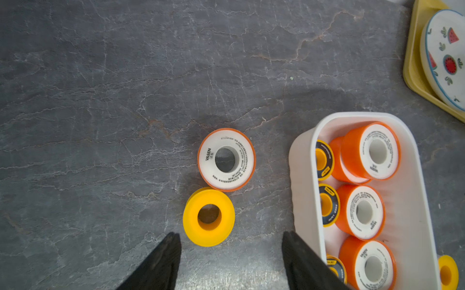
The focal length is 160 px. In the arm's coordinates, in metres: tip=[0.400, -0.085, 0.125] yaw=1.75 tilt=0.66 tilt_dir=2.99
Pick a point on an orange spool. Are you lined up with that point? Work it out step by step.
Orange spool: pixel (370, 147)
Where the gripper would land if it went straight down: (211, 207)
Gap right in the picture ~ 0.214 m
Gap up in the picture ~ 0.067 m
Picture right, in the arm's axes = (cos(yaw), sin(yaw)) = (cos(1.75), sin(1.75)) = (-0.178, 0.984)
Picture up, in the arm's axes = (-sin(yaw), cos(yaw)) = (-0.984, -0.178)
Move = gap right * picture right + gap up * picture up = 0.214 * (-0.178, 0.984) + 0.067 * (-0.984, -0.178) = (-0.104, 0.199) m
Goal = tip + move = (0.400, -0.085) + (-0.104, 0.199) = (0.296, 0.114) m
Length of the move = sqrt((-0.104)**2 + 0.199**2) = 0.225 m
Lined up (within 0.02 m)? 0.225 >= 0.02, so no
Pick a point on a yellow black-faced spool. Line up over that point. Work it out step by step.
Yellow black-faced spool: pixel (323, 152)
Where the gripper would land if it went straight down: (211, 207)
Gap right in the picture ~ 0.160 m
Gap up in the picture ~ 0.062 m
Picture right, in the arm's axes = (cos(yaw), sin(yaw)) = (cos(1.75), sin(1.75)) = (-0.178, 0.984)
Picture up, in the arm's axes = (-sin(yaw), cos(yaw)) = (-0.984, -0.178)
Move = gap right * picture right + gap up * picture up = 0.160 * (-0.178, 0.984) + 0.062 * (-0.984, -0.178) = (-0.089, 0.146) m
Goal = tip + move = (0.400, -0.085) + (-0.089, 0.146) = (0.311, 0.061) m
Length of the move = sqrt((-0.089)**2 + 0.146**2) = 0.171 m
Lined up already (within 0.02 m)? 0.171 >= 0.02, so no
